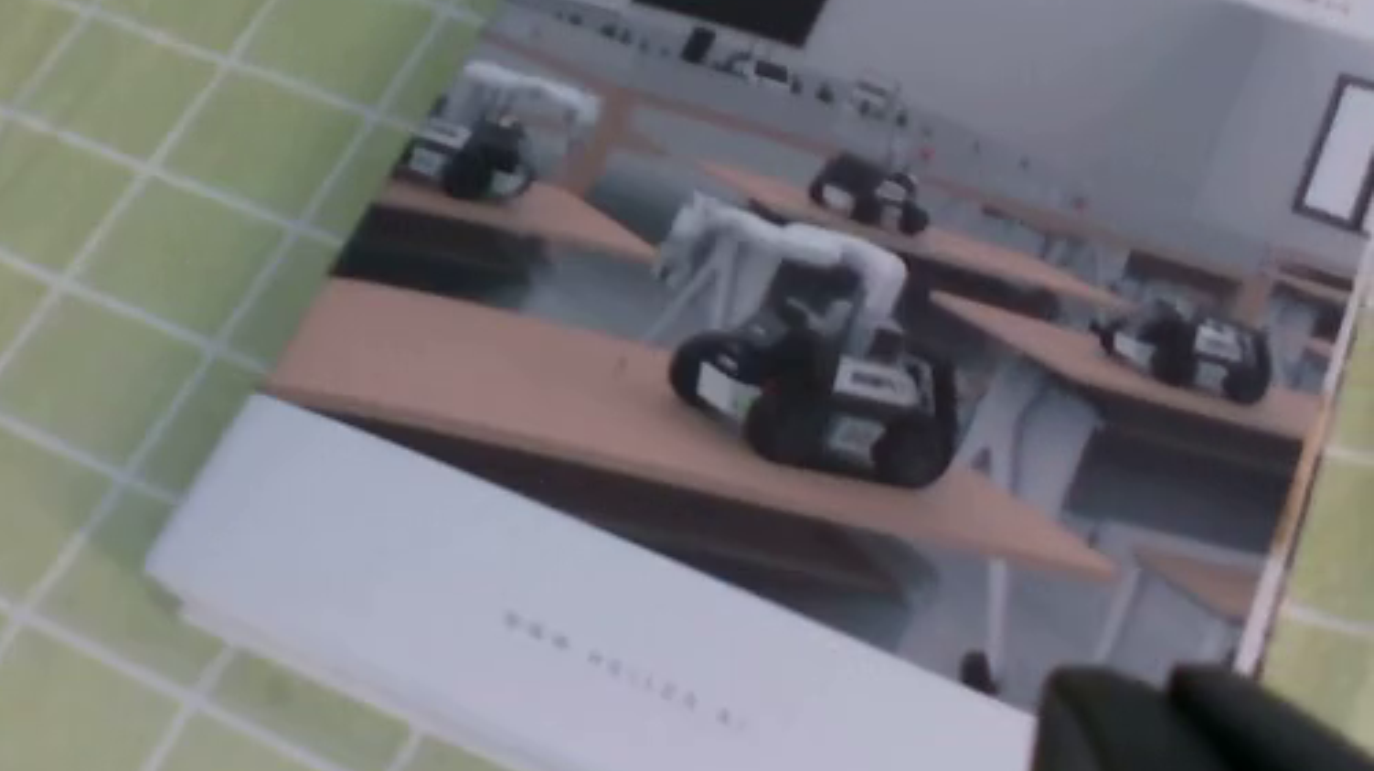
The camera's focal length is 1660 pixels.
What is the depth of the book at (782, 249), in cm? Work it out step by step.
Physical span ~ 21.6 cm
Edge pixels: (442, 92), (1304, 490)
Span in pixels = sqrt((1304 - 442)**2 + (490 - 92)**2) = 949 px
Depth = focal length * physical span / span in pixels = 1660 * 21.6 / 949 = 37.8 cm
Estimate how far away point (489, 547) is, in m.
0.358
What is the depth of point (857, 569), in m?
0.348
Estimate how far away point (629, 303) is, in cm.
38.3
